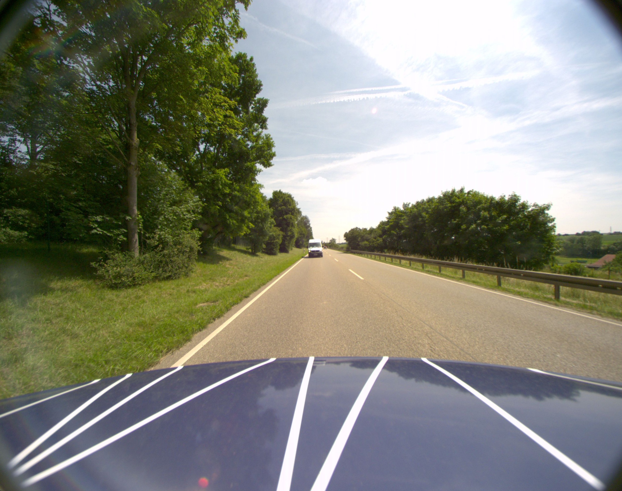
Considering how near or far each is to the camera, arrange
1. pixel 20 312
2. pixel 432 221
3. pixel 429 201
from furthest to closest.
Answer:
1. pixel 429 201
2. pixel 432 221
3. pixel 20 312

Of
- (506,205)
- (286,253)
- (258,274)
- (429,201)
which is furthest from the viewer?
(286,253)

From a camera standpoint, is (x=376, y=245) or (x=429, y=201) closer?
(x=429, y=201)

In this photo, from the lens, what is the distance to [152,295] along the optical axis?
8.15 meters

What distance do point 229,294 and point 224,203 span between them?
1161 centimetres

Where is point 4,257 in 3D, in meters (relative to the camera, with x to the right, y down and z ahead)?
(-11.85, 0.38, 8.42)

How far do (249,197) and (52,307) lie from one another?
14.7m

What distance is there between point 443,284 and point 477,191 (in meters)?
23.1

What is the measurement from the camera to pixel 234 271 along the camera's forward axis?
15651 millimetres

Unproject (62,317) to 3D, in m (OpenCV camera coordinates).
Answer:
(-6.47, 1.78, 5.65)

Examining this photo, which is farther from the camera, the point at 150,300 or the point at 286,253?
the point at 286,253

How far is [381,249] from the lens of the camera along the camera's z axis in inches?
1724

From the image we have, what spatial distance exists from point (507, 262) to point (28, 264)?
30.7m

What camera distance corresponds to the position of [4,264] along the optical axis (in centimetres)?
750

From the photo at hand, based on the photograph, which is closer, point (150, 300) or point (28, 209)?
point (150, 300)

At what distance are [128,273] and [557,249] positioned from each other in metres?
32.0

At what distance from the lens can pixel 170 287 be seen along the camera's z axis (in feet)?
30.8

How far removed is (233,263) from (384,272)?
12.7 m

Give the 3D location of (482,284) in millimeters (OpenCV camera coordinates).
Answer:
(7828, 1671, 10016)

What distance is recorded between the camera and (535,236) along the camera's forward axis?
19187 mm

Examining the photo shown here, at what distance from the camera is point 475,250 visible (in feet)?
70.4

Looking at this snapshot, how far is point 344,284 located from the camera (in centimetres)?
916

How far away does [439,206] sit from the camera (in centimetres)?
2662
